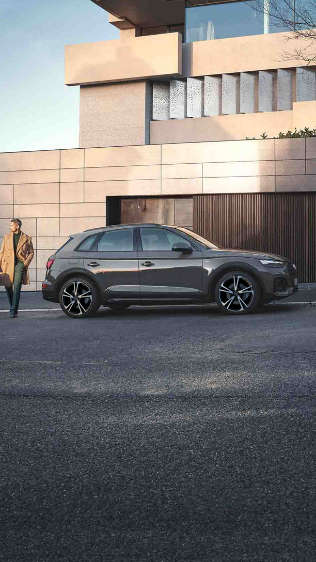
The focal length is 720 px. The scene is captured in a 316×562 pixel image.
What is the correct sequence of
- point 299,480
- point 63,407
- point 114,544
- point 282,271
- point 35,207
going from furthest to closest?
point 35,207 > point 282,271 > point 63,407 > point 299,480 > point 114,544

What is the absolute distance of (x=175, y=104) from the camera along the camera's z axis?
88.2ft

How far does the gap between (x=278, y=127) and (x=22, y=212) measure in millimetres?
9311

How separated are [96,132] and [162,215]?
7033 mm

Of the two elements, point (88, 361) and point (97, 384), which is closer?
point (97, 384)

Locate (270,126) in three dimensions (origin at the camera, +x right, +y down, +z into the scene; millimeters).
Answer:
(3941, -5410, 25146)

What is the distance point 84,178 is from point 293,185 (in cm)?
679

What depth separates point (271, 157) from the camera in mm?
21308

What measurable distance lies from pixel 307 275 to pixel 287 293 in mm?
8730

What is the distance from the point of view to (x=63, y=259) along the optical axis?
13280 mm

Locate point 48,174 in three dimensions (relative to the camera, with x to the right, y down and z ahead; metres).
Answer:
(-3.65, -3.53, 23.81)

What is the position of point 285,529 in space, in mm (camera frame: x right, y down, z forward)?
(586, 1140, 3312)

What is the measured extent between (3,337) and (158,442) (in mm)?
6186

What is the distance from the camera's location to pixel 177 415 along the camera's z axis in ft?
18.0

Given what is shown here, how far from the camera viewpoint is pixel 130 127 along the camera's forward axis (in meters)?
27.5

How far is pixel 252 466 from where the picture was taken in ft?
13.8

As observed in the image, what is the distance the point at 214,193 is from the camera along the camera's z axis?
2194 cm

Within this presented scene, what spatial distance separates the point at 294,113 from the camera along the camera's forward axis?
81.0ft

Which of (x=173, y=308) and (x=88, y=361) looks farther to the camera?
(x=173, y=308)

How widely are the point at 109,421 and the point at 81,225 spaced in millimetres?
18451

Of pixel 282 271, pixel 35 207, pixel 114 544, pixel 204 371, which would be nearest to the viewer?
pixel 114 544

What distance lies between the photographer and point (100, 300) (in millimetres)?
13112

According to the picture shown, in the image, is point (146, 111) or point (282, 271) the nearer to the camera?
point (282, 271)
